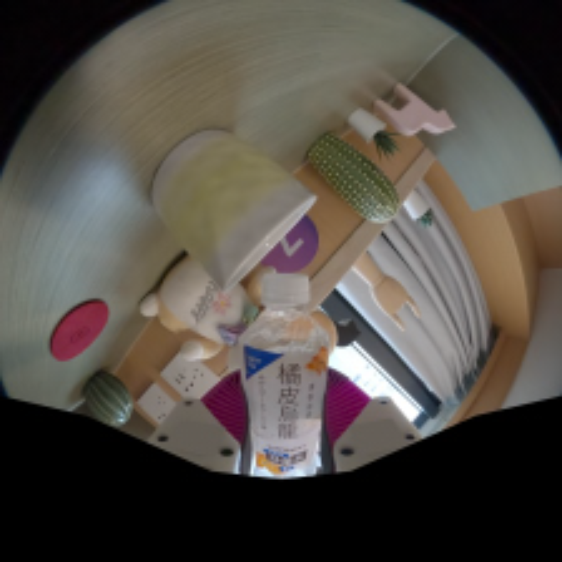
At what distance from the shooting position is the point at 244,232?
0.105 m

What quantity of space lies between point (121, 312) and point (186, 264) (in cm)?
10.5

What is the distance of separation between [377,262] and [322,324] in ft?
1.623

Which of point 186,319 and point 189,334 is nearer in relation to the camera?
point 186,319

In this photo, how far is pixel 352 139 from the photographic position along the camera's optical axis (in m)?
0.403

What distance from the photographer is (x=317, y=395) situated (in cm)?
10.8

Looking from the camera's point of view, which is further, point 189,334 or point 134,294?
point 189,334

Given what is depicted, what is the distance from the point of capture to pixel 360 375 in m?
1.085

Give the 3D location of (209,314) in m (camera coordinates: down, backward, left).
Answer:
(0.043, -0.260, 0.090)

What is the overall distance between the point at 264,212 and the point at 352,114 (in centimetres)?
35.2

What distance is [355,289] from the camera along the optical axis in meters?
0.756

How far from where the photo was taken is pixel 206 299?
0.256 meters

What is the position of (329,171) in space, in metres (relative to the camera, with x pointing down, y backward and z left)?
(-0.179, -0.325, -0.079)

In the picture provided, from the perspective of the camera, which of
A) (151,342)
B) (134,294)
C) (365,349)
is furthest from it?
(365,349)

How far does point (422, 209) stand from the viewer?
1.396ft

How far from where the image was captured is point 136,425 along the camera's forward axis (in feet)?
0.992

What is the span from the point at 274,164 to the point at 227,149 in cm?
3.1

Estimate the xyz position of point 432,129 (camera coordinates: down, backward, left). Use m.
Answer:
(-0.327, -0.292, -0.327)

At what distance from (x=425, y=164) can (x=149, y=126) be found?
0.613m

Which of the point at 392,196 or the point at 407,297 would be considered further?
the point at 407,297

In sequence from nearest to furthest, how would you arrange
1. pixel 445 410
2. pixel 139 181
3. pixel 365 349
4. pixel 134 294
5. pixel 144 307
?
pixel 139 181, pixel 134 294, pixel 144 307, pixel 365 349, pixel 445 410

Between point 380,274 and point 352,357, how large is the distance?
72.7 cm

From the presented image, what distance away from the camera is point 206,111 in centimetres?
9.5
